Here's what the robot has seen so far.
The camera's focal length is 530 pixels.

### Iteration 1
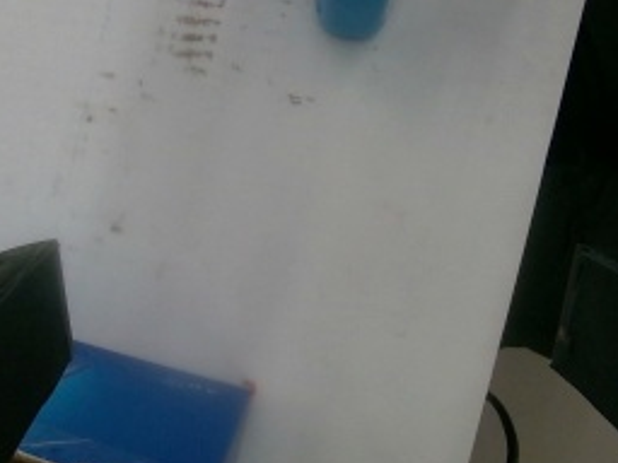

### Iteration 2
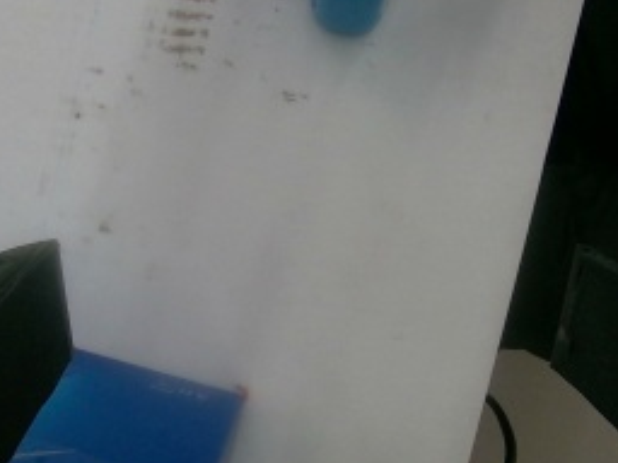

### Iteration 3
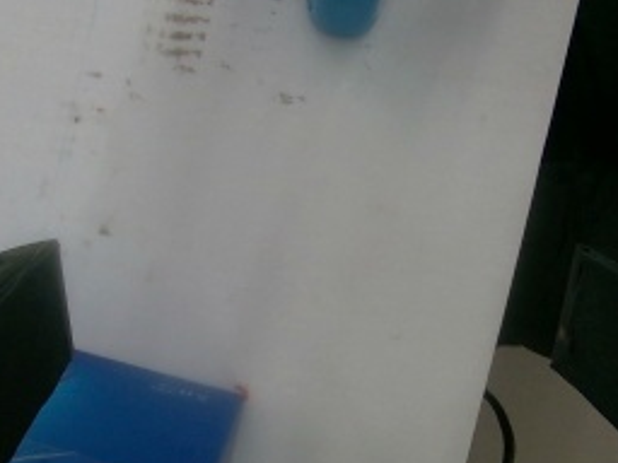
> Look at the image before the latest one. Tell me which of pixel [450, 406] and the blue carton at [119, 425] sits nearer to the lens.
the blue carton at [119, 425]
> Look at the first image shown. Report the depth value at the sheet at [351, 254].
33.8 centimeters
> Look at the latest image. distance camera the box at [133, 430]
22.9 centimeters
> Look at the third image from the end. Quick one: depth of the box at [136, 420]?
23.3 centimeters
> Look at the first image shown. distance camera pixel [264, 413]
33.2 centimeters
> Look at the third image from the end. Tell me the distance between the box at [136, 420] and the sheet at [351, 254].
16.6 centimeters
